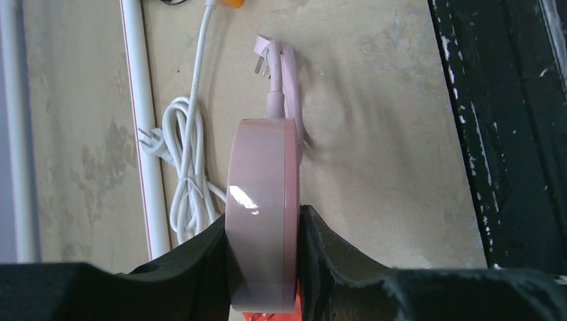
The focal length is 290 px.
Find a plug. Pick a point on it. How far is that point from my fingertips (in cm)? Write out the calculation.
Where the fingertips would meet: at (272, 210), depth ≈ 14.8 cm
Plug: at (154, 146), depth ≈ 33.8 cm
Ahead = object depth - fingertip depth = 33.8 - 14.8 = 19.0 cm
Right of the fingertips ≈ -14.9 cm
Down from the fingertips ≈ -4.3 cm
Distance = sqrt(ahead^2 + right^2 + down^2) = sqrt(19.0^2 + (-14.9)^2 + (-4.3)^2) = 24.5 cm
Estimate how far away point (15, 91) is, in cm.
55.7
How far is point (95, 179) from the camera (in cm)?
45.1
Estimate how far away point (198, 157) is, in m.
0.319
